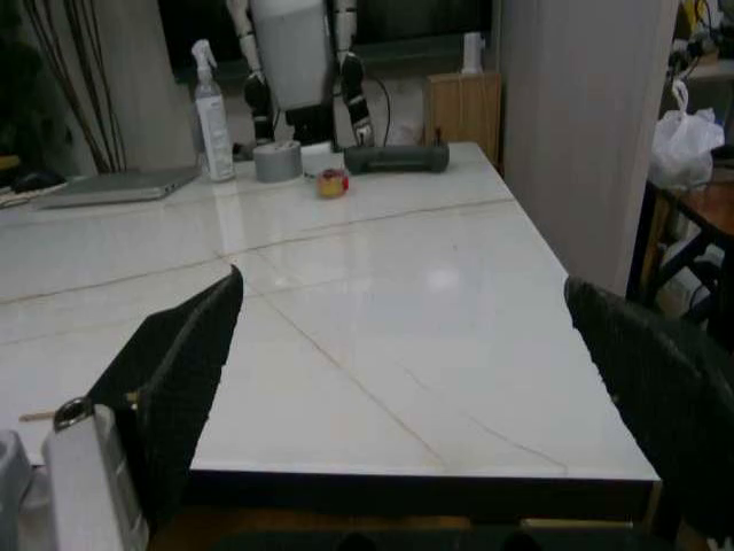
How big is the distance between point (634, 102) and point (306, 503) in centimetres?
75.0

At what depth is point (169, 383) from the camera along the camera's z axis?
78 mm

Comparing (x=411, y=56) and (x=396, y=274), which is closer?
(x=396, y=274)

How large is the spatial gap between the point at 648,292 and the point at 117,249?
107.1cm

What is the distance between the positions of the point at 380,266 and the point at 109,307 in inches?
12.91

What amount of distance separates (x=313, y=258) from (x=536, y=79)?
0.846 metres

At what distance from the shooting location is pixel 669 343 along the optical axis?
0.271 ft

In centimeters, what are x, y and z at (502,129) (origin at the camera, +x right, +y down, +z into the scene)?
(82.9, -65.3, 218.8)

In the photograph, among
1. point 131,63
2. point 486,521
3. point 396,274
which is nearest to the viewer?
point 486,521

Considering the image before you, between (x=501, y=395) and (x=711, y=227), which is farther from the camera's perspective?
(x=711, y=227)

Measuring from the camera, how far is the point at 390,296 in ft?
1.302

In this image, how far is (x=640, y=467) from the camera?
218 millimetres

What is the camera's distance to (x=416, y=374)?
0.301m

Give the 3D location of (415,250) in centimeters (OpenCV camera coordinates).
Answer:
(6.8, -2.5, 47.7)

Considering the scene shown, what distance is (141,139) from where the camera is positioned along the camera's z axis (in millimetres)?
2700

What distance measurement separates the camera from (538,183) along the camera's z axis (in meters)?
1.042

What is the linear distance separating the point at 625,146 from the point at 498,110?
1.588m

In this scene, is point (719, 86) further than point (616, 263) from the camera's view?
Yes

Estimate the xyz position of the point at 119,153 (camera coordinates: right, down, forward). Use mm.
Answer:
(-1732, -655, 2617)

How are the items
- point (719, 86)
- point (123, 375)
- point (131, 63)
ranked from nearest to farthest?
point (123, 375) < point (719, 86) < point (131, 63)

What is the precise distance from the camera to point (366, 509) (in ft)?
0.795

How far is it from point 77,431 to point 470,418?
24.1 cm

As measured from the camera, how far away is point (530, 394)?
0.272 metres
